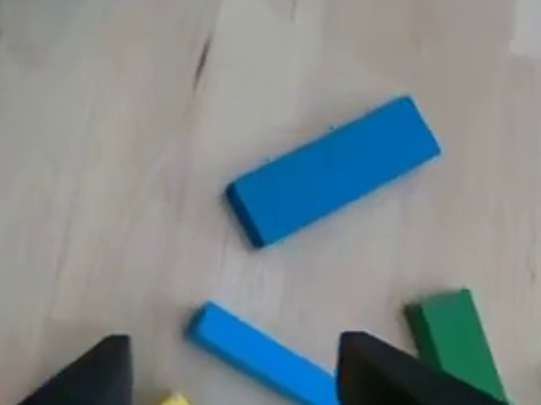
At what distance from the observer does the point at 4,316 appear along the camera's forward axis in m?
0.24

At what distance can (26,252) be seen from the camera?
0.824ft

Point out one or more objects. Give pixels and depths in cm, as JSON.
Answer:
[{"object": "thin blue bar", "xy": [264, 364], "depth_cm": 24.9}]

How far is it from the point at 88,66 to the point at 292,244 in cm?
11.6

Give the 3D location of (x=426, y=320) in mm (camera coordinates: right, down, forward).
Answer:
(63, 49, 278)

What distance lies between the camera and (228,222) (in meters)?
0.28

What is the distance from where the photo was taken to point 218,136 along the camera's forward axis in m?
0.29

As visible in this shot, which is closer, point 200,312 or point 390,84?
point 200,312

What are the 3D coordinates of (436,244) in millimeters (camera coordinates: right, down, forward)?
(72, 19, 302)

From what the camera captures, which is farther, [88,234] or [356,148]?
[356,148]

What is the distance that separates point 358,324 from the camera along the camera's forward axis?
0.28 metres

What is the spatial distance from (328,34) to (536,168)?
11.5 cm

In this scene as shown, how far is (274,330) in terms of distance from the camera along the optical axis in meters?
0.27

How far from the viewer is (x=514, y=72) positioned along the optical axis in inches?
13.22

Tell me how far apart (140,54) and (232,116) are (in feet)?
0.16

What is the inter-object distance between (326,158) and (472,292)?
0.09 meters

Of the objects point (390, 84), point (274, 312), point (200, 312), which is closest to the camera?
point (200, 312)

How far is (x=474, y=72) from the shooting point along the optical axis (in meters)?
0.33
